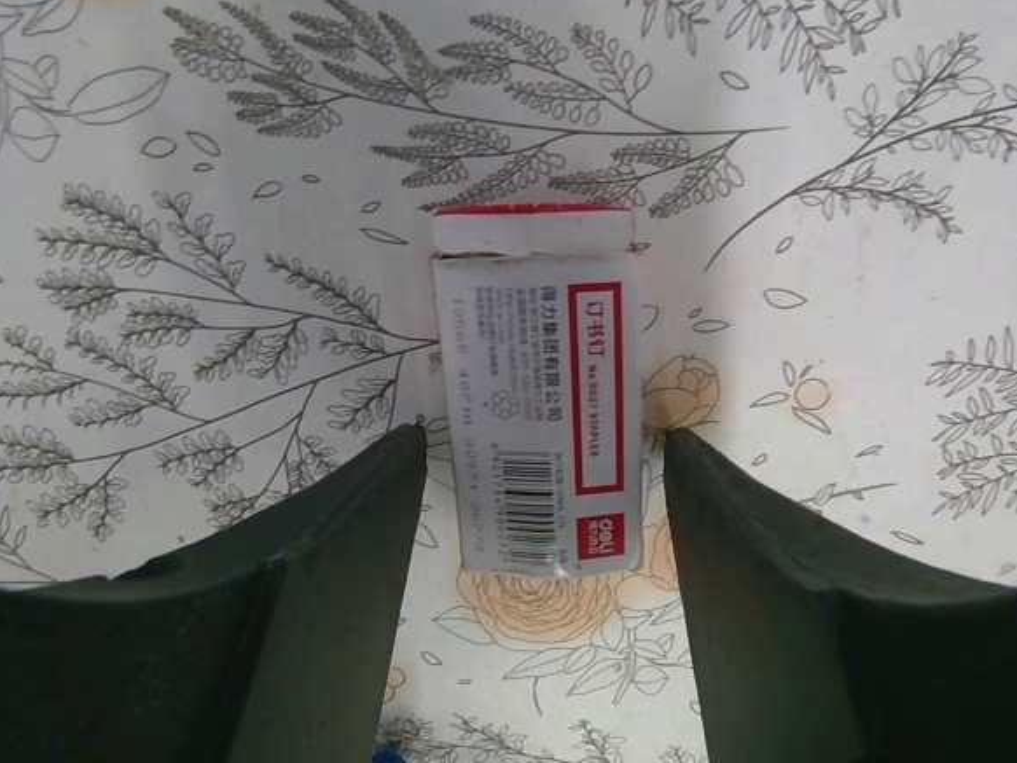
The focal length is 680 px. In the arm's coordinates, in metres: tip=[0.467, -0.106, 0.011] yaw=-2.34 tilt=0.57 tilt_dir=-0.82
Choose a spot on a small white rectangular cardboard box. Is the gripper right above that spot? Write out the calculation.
Small white rectangular cardboard box: pixel (537, 388)
Spot straight below the gripper: (540, 438)
Offset right in the picture ~ 0.000 m
Offset up in the picture ~ 0.016 m
Picture right, in the arm's axes = (cos(yaw), sin(yaw)) = (cos(-2.34), sin(-2.34)) = (-0.696, -0.718)
Picture up, in the arm's axes = (-sin(yaw), cos(yaw)) = (0.718, -0.696)
Move = offset right * picture right + offset up * picture up = 0.000 * (-0.696, -0.718) + 0.016 * (0.718, -0.696) = (0.011, -0.011) m
New position = tip + move = (0.467, -0.106) + (0.011, -0.011) = (0.478, -0.117) m
Distance to move = sqrt(0.011**2 + (-0.011)**2) = 0.016 m
Lined up (within 0.02 m)? 0.016 < 0.02, so yes
